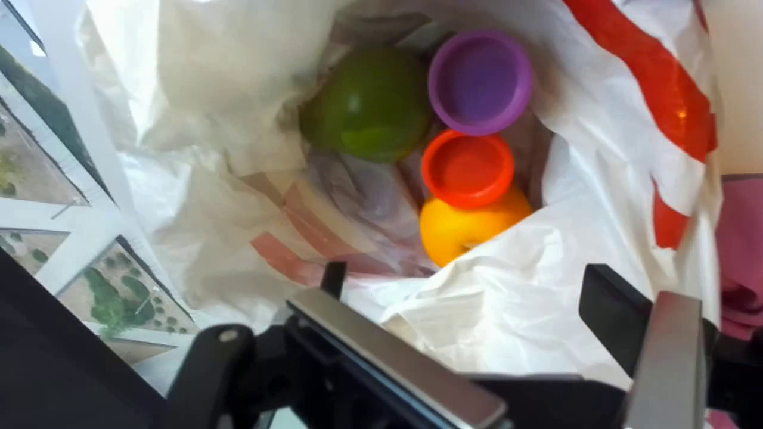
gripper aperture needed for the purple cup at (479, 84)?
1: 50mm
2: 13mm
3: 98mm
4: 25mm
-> 1
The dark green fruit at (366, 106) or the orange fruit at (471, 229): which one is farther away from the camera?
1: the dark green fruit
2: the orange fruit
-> 2
